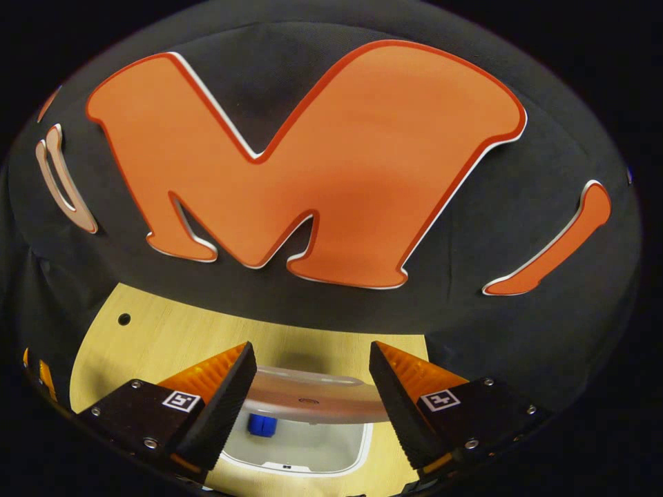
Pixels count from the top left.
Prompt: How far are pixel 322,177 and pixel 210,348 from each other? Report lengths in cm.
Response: about 57.3 cm

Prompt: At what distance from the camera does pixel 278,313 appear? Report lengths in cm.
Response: about 44.5 cm

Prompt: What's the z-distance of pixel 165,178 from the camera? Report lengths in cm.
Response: about 14.0 cm

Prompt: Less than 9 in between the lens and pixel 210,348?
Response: no

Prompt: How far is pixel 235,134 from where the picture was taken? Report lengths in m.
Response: about 0.117 m

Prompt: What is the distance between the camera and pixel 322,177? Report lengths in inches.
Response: about 5.7 in

